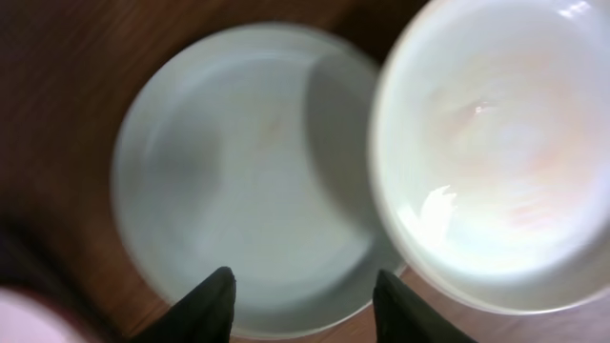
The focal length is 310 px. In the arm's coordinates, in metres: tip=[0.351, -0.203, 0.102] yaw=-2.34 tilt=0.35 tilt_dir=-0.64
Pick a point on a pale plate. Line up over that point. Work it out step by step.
Pale plate: pixel (242, 196)
Where the gripper would land: (311, 209)
Offset right in the image ≈ -0.046 m
Offset up in the image ≈ 0.009 m
Image right, in the arm's axes = (cos(yaw), sin(yaw)) = (cos(-2.34), sin(-2.34)) = (-0.696, -0.718)
Image up, in the arm's axes = (-sin(yaw), cos(yaw)) = (0.718, -0.696)
Move = offset right * image right + offset up * image up = -0.046 * (-0.696, -0.718) + 0.009 * (0.718, -0.696) = (0.038, 0.027) m
New position = tip + move = (0.351, -0.203) + (0.038, 0.027) = (0.389, -0.176) m
Distance to move = sqrt(0.038^2 + 0.027^2) = 0.047 m
Lined up to begin with (within 0.02 m)? 0.047 >= 0.02, so no
